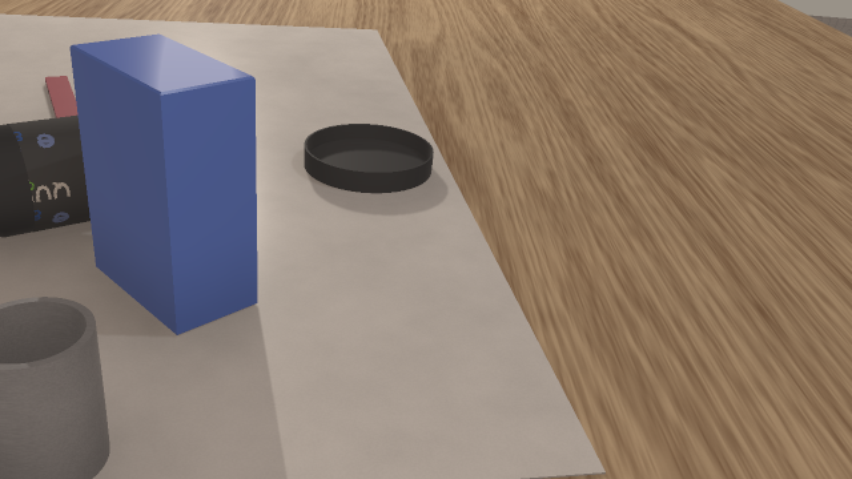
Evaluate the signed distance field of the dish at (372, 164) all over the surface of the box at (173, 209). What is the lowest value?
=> approximately 10 cm
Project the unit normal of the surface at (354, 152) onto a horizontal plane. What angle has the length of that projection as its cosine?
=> approximately 90 degrees
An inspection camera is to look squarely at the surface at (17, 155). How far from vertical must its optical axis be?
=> approximately 42 degrees
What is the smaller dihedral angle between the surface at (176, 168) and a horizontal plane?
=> approximately 90 degrees
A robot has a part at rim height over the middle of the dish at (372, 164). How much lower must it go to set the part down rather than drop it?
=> approximately 1 cm
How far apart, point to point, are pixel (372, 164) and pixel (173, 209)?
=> approximately 20 cm
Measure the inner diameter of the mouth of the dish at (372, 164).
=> approximately 7 cm
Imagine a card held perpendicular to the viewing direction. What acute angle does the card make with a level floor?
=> approximately 62 degrees
